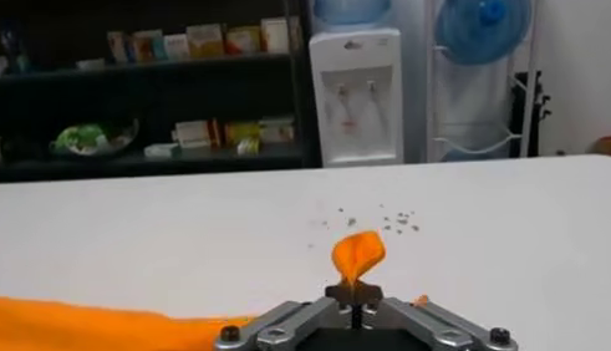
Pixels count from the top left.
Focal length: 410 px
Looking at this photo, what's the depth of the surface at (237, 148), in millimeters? Approx. 1732 mm
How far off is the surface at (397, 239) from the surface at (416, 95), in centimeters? Approx. 142.0 cm
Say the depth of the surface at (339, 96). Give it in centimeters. Approx. 140.9 cm
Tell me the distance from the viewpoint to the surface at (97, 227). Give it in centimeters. Approx. 51.5 cm
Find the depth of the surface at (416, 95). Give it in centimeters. Approx. 170.8 cm
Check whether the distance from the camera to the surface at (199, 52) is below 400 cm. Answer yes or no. Yes
